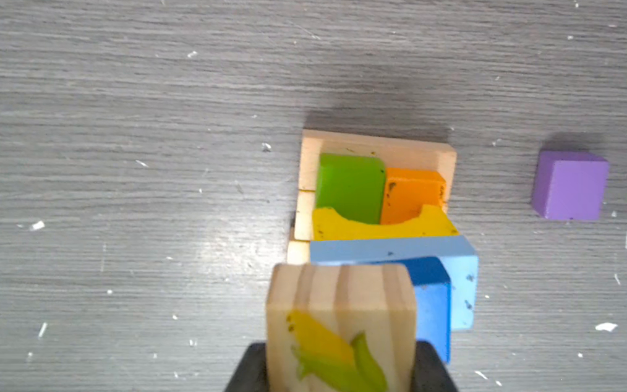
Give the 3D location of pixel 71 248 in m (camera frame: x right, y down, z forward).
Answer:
(-0.123, 0.023, 0.225)

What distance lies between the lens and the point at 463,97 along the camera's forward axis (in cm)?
20.0

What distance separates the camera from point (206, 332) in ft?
0.807

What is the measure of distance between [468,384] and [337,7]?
22.0 cm

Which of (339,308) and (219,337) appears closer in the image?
(339,308)

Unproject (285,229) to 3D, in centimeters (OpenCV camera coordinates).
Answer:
(-1.4, 1.5, 22.4)

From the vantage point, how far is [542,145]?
0.690 ft

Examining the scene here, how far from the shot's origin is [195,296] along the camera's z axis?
237mm

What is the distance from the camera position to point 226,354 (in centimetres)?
25.1

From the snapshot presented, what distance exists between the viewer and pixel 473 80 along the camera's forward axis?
0.197 m

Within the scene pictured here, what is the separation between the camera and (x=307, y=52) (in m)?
0.190

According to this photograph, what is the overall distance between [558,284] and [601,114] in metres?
0.094

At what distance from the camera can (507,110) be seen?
0.666ft

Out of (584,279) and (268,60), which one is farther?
(584,279)

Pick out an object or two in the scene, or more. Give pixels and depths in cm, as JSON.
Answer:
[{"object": "corn block", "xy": [334, 311], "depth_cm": 8.2}]

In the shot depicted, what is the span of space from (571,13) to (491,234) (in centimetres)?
11.3

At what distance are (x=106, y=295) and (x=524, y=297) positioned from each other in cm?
23.2

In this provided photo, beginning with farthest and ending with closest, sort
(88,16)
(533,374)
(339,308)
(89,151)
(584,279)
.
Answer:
(533,374) → (584,279) → (89,151) → (88,16) → (339,308)
